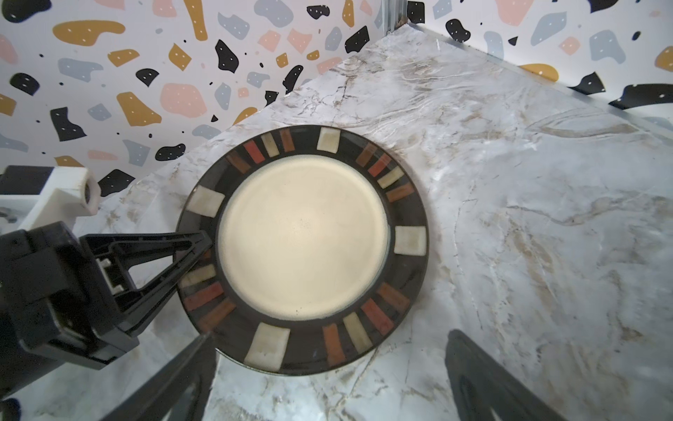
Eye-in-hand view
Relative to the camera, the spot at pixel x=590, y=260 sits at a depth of 18.9 cm.
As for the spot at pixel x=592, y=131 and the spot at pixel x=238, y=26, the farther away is the spot at pixel x=238, y=26.
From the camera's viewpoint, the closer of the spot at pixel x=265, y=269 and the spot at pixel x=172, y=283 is the spot at pixel x=172, y=283.
